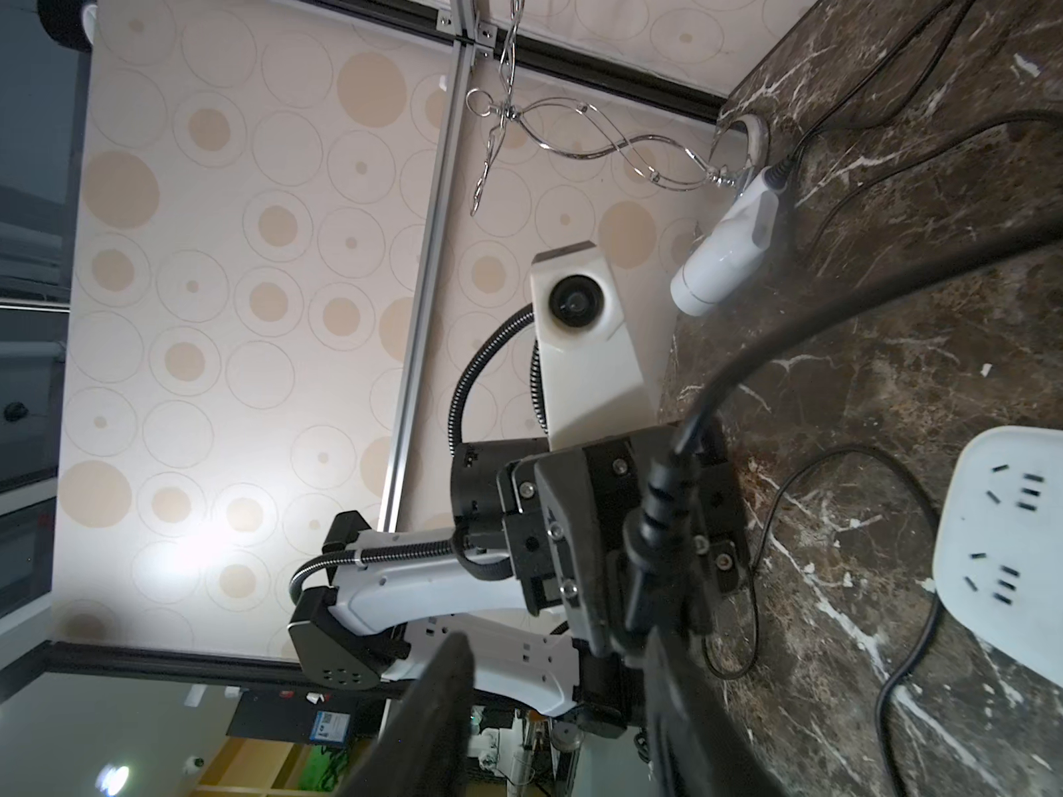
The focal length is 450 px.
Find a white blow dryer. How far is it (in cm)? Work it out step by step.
Location: (724, 261)
Opposite edges: (714, 229), (758, 265)
Size in pixels = √((758 − 714)² + (265 − 229)²) = 57 px
Physical size ≈ 6.3 cm
Distance = focal length × physical size / size in pixels = 450 × 6.3 / 57 = 49.7 cm
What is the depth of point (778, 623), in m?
0.391
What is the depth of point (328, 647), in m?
0.322
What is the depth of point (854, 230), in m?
0.379
